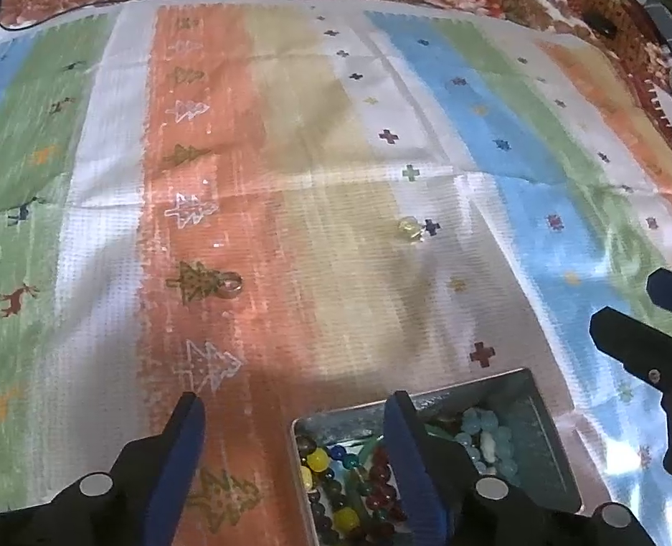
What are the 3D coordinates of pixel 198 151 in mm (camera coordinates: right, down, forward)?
(-120, -109, 369)

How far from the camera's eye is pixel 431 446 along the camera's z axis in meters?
0.092

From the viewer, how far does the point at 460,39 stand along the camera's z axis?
0.613 metres

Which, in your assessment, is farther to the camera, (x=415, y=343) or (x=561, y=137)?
(x=561, y=137)

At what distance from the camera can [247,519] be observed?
212 millimetres

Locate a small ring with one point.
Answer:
[232, 284]

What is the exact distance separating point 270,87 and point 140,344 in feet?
1.020

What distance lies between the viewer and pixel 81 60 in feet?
1.404

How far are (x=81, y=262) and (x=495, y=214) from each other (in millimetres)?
348

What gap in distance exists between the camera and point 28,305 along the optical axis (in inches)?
10.07

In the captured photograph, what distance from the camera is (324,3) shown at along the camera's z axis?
1.987 ft

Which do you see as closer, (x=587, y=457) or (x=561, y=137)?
(x=587, y=457)

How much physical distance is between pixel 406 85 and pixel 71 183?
0.375 m

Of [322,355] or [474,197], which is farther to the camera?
[474,197]

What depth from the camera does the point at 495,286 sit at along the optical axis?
0.334 m

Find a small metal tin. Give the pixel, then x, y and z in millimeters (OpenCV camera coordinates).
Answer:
[544,430], at (117, 84, 212)

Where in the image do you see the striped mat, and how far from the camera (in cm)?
[285,144], 38.8 cm

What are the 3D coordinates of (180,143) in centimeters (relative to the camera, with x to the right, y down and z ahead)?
(-13.9, -11.9, 37.1)

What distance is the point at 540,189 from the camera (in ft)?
1.375

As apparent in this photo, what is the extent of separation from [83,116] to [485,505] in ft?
1.502
